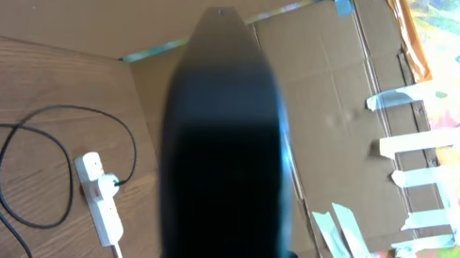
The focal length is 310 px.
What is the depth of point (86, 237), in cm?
62.7
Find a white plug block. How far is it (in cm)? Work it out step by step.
Position in the image: (97, 182)
Edge pixels: (89, 153), (118, 240)
Size in the image = sqrt((118 - 89)^2 + (240 - 153)^2) = 92 px
True size: about 20.8 cm
Distance from the camera = focal length * true size / size in the image = 310 * 20.8 / 92 = 70.1 cm
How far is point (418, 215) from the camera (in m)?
0.94
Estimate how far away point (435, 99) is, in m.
0.91
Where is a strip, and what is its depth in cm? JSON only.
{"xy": [443, 137], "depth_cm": 91.2}
